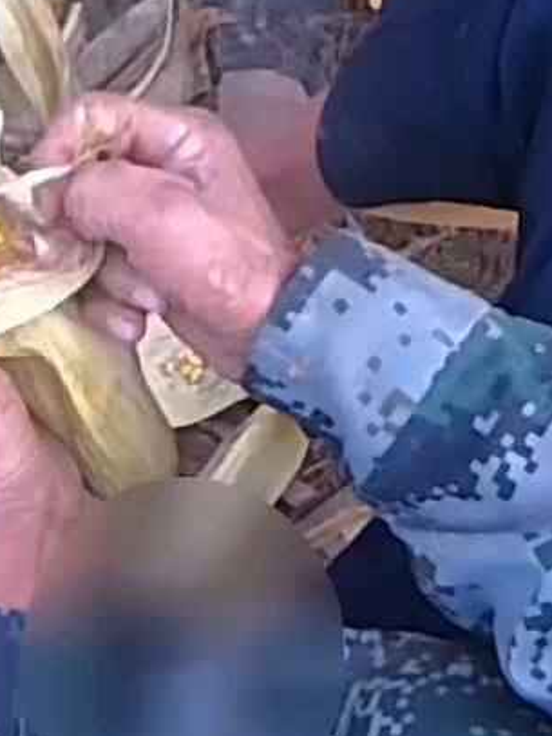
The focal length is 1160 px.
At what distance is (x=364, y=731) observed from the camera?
0.433 m

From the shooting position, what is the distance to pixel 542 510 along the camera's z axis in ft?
1.360

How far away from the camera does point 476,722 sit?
1.382 feet

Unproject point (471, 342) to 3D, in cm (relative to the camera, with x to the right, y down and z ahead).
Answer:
(7.0, -0.9, 42.6)

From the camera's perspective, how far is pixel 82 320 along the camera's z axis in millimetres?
481

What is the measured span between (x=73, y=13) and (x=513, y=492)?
0.620 metres

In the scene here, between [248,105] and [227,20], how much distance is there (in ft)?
0.212

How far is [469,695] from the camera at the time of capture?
43.5 centimetres

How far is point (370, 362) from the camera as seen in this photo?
423mm

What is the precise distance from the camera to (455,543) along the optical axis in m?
0.428

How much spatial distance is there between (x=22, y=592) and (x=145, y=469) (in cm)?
9.0

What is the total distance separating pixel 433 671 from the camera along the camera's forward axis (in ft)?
1.481

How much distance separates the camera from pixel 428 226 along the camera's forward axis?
0.878 metres

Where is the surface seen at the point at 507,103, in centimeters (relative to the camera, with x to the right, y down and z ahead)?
(9.9, -11.3, 50.9)

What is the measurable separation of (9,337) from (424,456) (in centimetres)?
17.1

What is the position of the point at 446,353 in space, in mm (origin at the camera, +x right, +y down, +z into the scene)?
(61, -5, 424)
